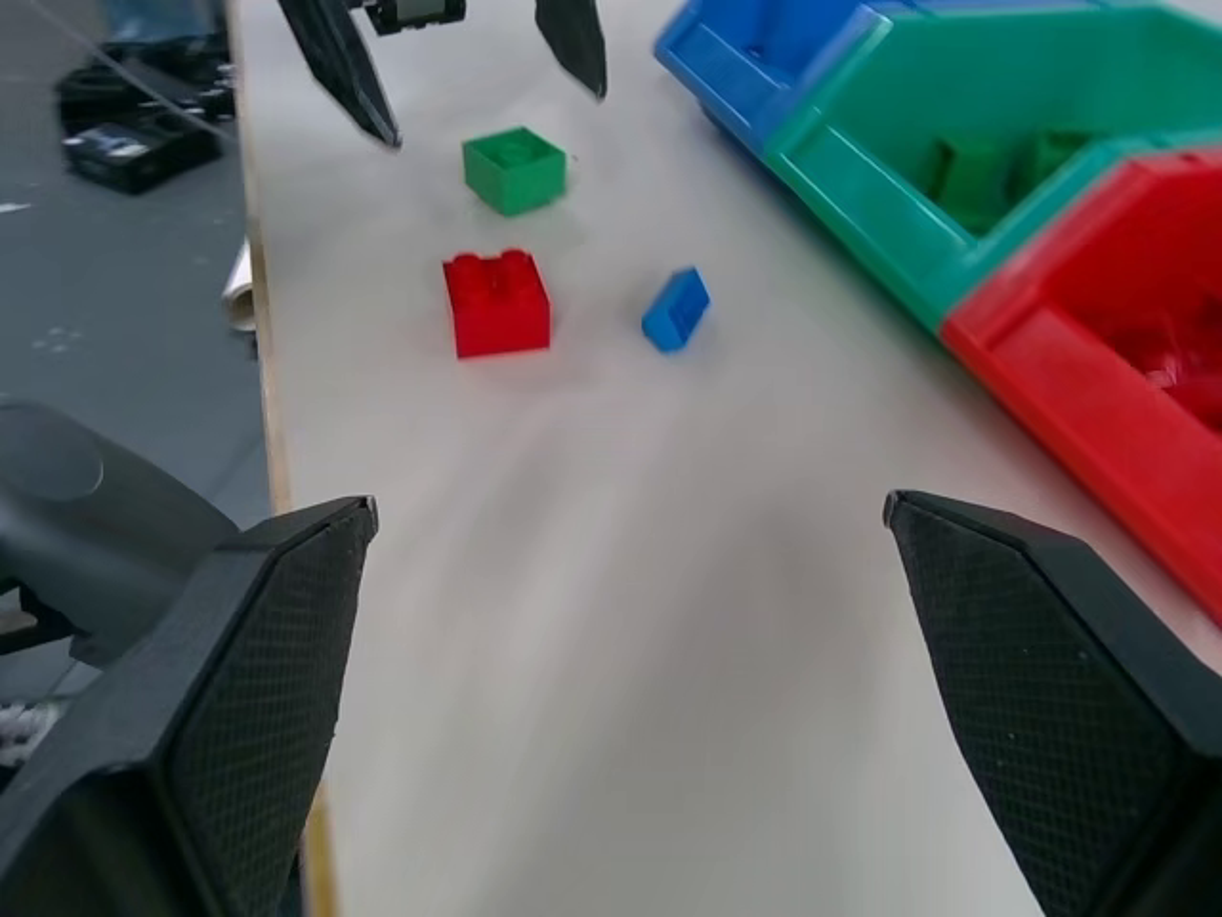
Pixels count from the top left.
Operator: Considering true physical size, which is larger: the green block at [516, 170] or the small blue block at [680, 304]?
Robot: The green block.
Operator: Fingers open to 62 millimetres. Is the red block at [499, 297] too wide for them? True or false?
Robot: False.
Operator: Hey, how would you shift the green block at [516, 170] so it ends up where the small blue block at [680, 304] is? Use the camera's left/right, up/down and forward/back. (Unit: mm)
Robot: Right: 59 millimetres, down: 60 millimetres, back: 40 millimetres.
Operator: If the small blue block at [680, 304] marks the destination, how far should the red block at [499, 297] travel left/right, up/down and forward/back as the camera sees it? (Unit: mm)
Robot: Right: 59 millimetres, down: 0 millimetres, forward: 12 millimetres.
